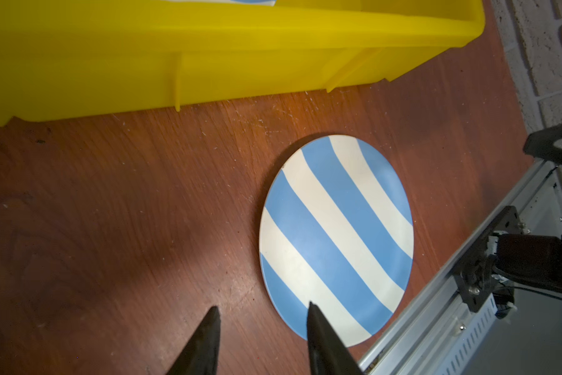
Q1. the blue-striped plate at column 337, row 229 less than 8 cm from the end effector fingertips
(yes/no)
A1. No.

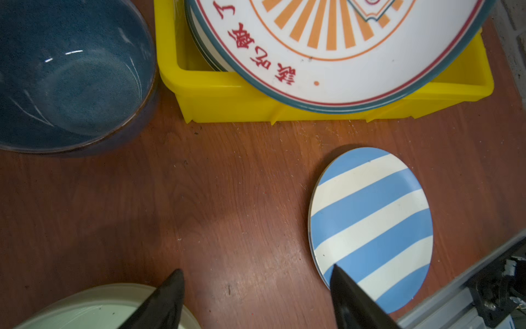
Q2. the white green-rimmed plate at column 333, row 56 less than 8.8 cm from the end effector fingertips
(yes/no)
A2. No.

